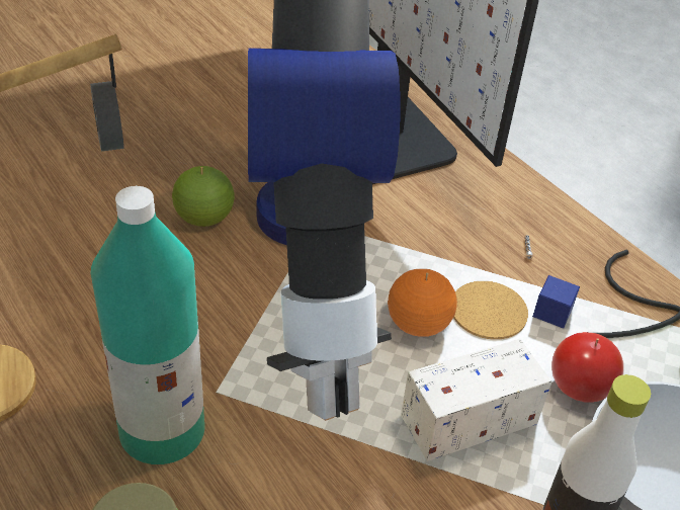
At what distance from the camera does the bottle at pixel (150, 332) appear? about 78.8 cm
At what distance from the camera does point (410, 373) appear? about 93.1 cm
At what distance from the camera does the cube at pixel (556, 302) appear? about 107.0 cm
At what distance from the camera does point (676, 472) appear? about 94.7 cm
At what distance from the camera does point (143, 435) appear? about 88.9 cm
